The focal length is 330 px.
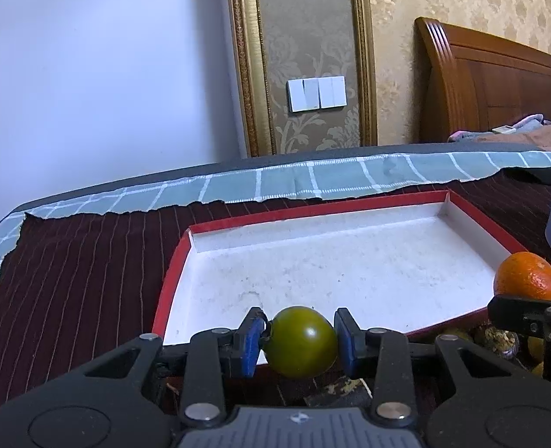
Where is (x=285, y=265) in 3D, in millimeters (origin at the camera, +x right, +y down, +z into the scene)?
(10, 41, 324)

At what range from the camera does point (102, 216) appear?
49.4cm

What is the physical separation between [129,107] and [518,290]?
93.4cm

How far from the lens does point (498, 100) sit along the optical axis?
1.01 metres

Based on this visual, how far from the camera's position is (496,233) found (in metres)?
0.28

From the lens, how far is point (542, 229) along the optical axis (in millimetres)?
318

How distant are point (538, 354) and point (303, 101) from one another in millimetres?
820

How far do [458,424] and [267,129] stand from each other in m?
0.85

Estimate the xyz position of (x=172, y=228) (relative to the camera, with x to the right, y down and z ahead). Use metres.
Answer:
(-0.138, 0.005, 0.422)

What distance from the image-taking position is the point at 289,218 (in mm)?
356

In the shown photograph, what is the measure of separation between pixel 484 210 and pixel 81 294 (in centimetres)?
51.1

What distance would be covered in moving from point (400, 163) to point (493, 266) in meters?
0.31

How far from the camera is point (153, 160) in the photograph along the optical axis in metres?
0.89

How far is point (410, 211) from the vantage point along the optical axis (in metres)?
0.37

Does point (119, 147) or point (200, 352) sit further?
point (119, 147)

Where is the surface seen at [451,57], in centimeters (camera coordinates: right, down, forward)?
(59.4, -58.4, 90.2)

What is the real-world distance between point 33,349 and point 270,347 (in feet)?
0.92

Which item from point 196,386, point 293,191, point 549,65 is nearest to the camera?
point 196,386

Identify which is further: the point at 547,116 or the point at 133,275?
the point at 547,116

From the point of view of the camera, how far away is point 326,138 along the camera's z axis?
928 mm

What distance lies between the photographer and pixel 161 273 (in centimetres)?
33.9

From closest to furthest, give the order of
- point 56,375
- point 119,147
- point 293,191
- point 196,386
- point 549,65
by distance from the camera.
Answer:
point 196,386, point 56,375, point 293,191, point 119,147, point 549,65

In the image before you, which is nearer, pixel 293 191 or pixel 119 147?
pixel 293 191
